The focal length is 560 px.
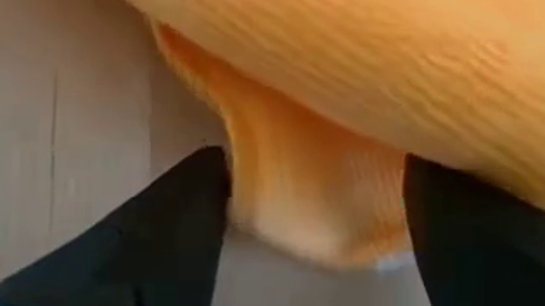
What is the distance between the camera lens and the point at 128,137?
0.351ft

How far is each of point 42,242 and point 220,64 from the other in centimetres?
4.7

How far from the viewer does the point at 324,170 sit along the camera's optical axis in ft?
0.376

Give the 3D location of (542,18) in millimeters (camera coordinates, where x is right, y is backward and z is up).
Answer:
(72, -149, 36)

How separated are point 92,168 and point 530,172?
7.4 cm

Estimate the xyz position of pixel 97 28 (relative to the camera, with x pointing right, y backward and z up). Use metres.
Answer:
(-0.036, -0.113, 0.026)

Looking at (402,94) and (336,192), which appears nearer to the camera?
(402,94)

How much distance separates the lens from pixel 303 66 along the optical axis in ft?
0.306

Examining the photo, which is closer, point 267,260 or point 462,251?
point 462,251

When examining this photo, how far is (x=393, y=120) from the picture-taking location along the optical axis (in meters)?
0.091

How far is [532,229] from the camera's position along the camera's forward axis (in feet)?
0.245

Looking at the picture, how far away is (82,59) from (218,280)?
0.165ft

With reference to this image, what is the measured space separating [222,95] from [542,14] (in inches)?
3.72

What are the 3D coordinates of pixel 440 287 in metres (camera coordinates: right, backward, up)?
(0.027, -0.095, -0.022)

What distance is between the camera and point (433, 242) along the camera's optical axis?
97 millimetres

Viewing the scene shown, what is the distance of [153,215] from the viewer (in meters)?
0.077

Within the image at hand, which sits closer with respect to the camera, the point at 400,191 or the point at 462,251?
the point at 462,251

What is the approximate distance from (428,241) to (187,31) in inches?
2.21

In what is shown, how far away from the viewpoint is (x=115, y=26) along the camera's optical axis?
0.375 feet

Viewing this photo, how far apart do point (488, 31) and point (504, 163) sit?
2.1 cm

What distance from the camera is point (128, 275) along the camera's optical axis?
0.205 ft
